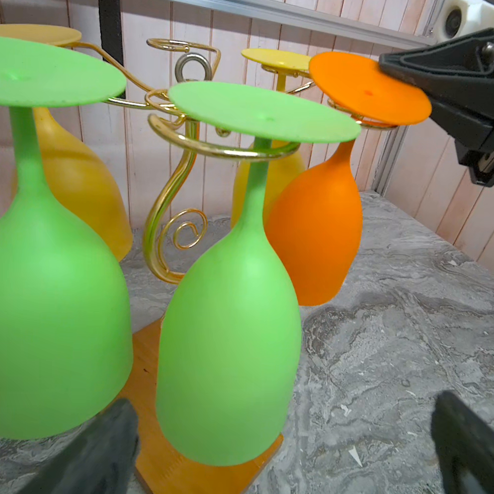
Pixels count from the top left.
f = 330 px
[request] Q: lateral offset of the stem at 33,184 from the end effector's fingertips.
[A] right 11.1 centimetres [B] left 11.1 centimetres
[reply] B
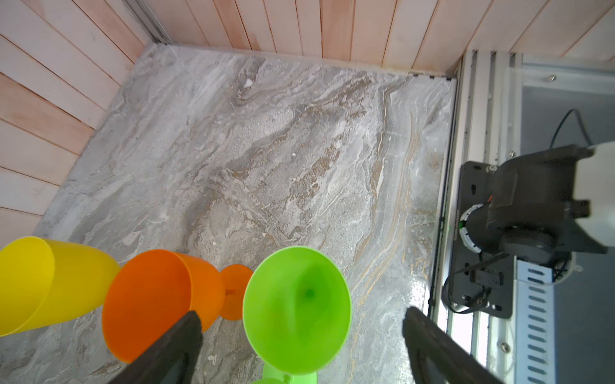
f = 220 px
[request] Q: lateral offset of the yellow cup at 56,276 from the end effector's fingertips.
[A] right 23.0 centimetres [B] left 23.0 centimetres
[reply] B
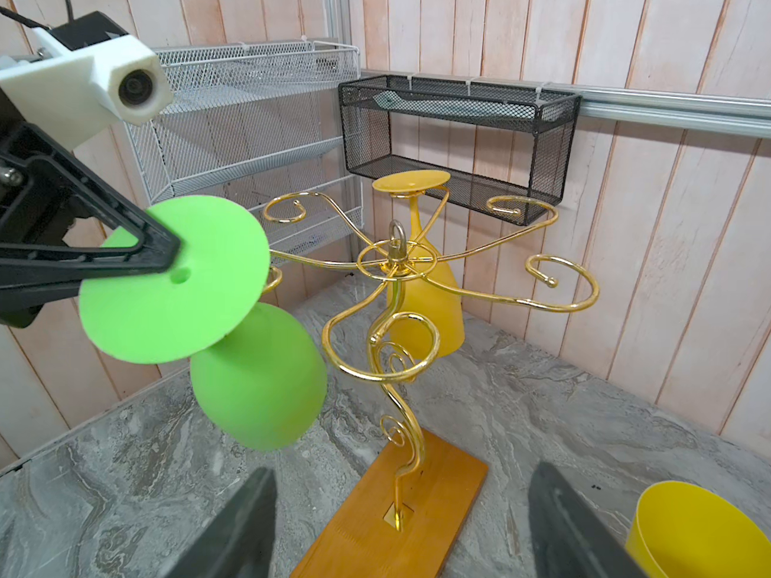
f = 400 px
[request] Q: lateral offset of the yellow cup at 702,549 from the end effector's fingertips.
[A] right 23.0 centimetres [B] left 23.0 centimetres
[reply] A
